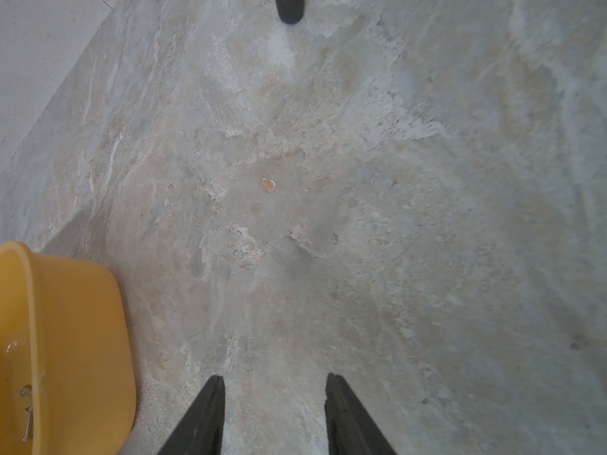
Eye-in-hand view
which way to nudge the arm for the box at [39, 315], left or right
left
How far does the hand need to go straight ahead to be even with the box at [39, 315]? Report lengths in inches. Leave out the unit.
2.1
